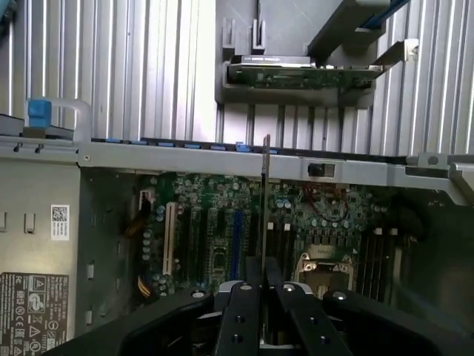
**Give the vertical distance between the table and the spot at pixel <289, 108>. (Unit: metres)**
0.000 meters.

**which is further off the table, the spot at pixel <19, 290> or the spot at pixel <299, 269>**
The spot at pixel <19, 290>.

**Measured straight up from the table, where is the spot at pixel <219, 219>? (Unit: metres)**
0.023 meters.

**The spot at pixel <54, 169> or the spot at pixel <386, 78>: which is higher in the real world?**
The spot at pixel <54, 169>.

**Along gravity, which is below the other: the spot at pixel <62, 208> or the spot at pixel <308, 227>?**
The spot at pixel <308, 227>.

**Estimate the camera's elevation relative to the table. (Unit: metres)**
0.378 meters.

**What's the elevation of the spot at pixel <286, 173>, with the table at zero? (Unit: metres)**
0.169 meters.

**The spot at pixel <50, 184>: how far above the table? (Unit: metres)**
0.165 meters.

